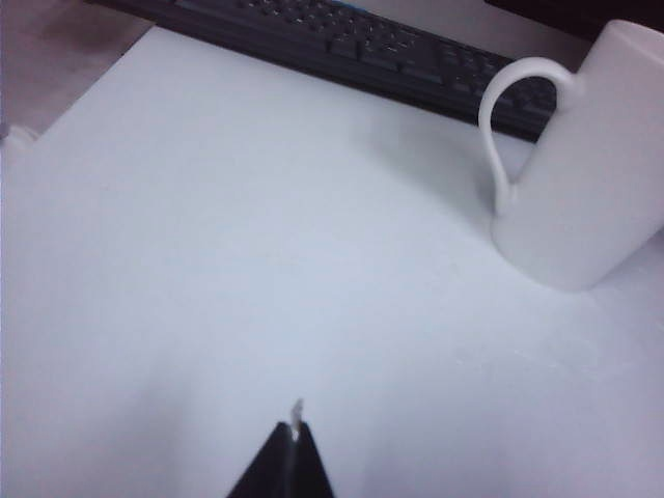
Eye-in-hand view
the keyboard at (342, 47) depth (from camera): 36.6 centimetres
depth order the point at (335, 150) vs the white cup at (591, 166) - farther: The point at (335, 150)
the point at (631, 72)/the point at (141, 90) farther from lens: The point at (141, 90)
